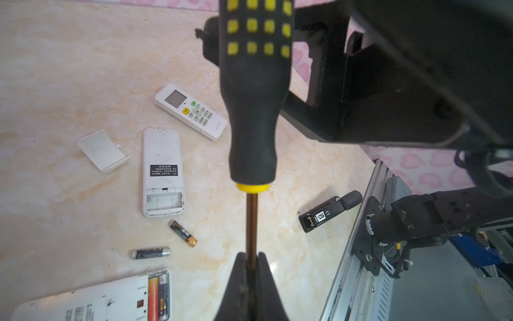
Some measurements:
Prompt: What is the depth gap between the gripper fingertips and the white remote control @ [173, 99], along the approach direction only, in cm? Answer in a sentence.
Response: The axial distance from the jaws to the white remote control @ [173, 99] is 28.6 cm.

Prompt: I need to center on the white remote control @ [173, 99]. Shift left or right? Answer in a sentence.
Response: To reach the white remote control @ [173, 99], the hand has to go left.

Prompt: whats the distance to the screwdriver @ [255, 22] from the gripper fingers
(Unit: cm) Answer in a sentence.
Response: The separation between the fingertips and the screwdriver @ [255, 22] measures 9.9 cm.

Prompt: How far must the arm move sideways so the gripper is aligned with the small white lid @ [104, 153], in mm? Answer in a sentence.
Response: The left-right offset of the small white lid @ [104, 153] with respect to the end effector is 204 mm to the left.

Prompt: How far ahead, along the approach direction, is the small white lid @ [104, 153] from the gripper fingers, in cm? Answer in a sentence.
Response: Measured along the approach axis, the fingertips are short of the small white lid @ [104, 153] by 17.4 cm.

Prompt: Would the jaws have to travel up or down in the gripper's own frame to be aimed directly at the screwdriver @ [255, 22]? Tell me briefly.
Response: You'd move up.

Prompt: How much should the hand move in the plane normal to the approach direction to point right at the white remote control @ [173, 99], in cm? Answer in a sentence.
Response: It's 13.7 cm to the left and 3.3 cm up in the gripper's frame.

